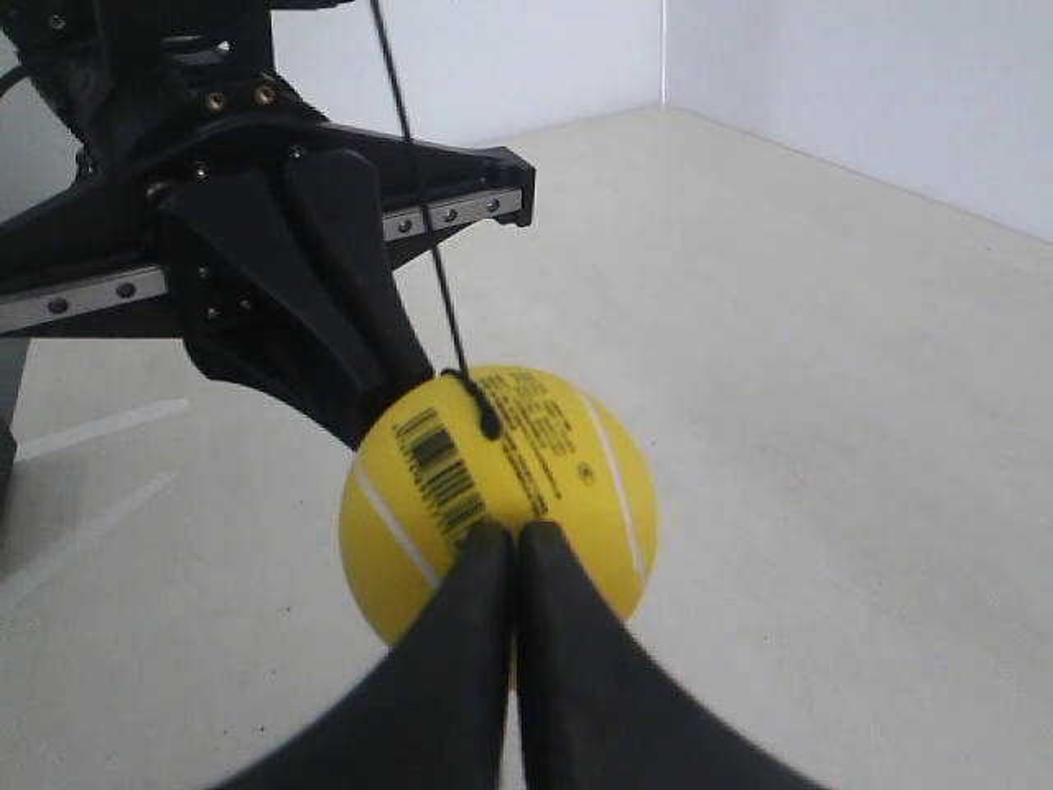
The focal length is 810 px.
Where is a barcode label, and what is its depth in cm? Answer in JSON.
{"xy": [445, 481], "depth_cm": 12.2}
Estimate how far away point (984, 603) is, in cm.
33.3
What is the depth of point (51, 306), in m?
0.19
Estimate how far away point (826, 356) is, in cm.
50.7
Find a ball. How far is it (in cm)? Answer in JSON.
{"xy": [565, 464], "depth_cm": 12.4}
